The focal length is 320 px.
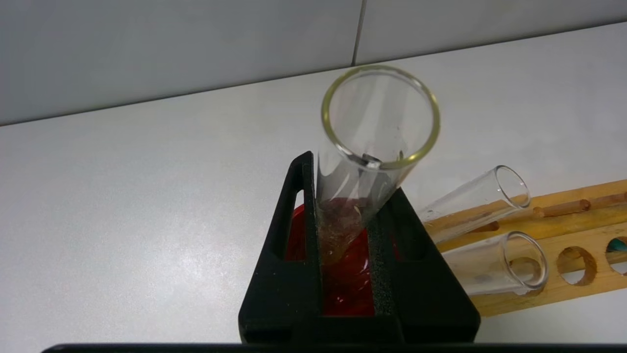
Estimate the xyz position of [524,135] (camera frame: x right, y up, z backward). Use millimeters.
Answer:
(198, 36, -288)

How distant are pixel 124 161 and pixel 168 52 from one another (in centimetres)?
11.3

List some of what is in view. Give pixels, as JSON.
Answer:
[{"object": "dark red cup", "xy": [348, 289]}, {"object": "empty clear test tube", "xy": [377, 147]}]

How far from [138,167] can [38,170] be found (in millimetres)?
96

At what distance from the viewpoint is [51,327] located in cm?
25.8

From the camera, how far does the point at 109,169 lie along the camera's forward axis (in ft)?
0.96

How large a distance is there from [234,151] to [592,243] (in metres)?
0.26

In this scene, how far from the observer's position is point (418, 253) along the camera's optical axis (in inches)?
3.42

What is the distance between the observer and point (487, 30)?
0.29 meters

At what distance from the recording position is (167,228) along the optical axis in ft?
0.91

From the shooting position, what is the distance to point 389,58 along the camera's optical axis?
311 millimetres

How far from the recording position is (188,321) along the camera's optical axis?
0.26 metres

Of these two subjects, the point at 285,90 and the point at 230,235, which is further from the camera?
the point at 285,90

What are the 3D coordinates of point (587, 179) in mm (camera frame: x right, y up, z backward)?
(245, -5, -277)

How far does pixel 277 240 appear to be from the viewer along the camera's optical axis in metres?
0.09

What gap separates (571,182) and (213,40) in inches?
12.89

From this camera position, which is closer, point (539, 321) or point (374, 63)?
point (539, 321)
